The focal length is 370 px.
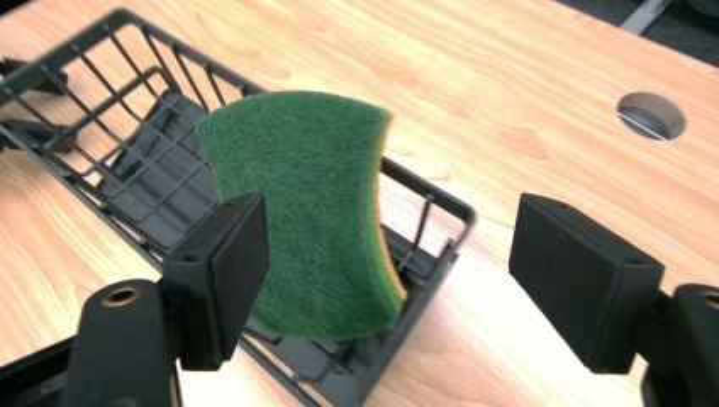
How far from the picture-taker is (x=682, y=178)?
26.3 cm

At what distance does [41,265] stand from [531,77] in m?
0.40

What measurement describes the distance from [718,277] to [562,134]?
132 millimetres

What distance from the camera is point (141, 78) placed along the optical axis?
241 millimetres

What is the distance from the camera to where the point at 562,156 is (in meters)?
0.28

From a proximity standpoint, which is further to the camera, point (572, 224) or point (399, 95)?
point (399, 95)

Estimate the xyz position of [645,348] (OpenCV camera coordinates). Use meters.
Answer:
(0.051, 0.026, 0.066)

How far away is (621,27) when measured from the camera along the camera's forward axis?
4.015 feet

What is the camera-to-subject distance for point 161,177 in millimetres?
247

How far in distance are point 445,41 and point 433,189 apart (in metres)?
0.24

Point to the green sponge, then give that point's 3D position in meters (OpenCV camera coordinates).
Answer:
(309,224), at (-0.019, 0.008, 0.140)

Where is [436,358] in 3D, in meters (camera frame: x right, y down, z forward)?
(0.045, 0.090, 0.213)

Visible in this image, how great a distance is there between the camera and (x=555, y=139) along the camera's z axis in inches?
11.12

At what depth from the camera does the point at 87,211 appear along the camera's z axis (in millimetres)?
265

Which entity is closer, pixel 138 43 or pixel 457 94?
pixel 457 94

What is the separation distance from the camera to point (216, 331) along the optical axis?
2.77 inches
